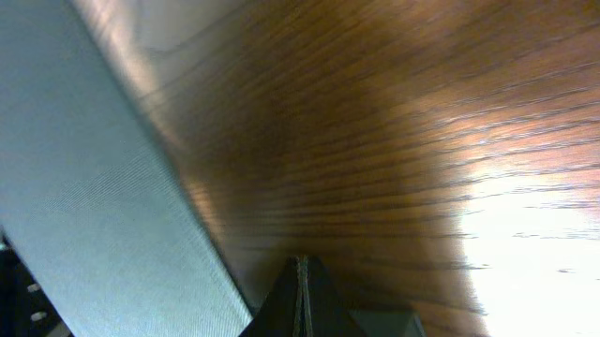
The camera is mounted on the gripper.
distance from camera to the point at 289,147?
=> ~0.174 meters.
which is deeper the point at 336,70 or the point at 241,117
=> The point at 241,117.
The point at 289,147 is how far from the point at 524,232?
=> ~0.114 meters.
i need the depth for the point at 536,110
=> ~0.097 meters.
